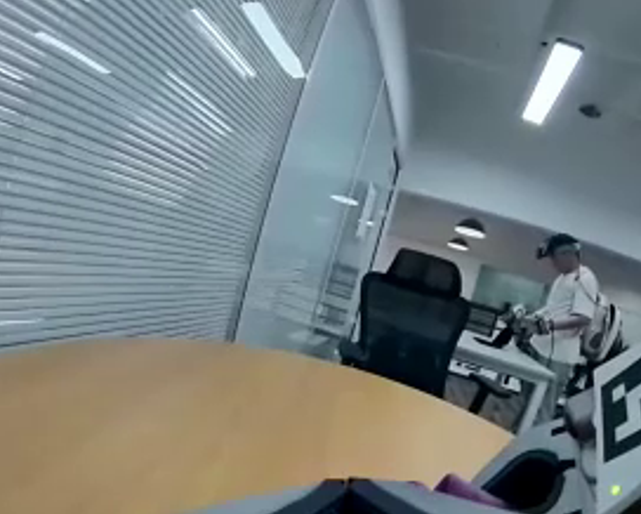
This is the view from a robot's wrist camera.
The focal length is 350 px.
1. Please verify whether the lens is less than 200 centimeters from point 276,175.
Yes
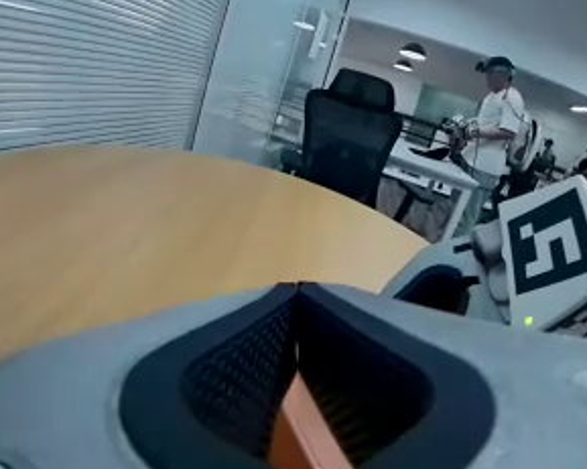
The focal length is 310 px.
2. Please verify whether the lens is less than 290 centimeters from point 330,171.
Yes
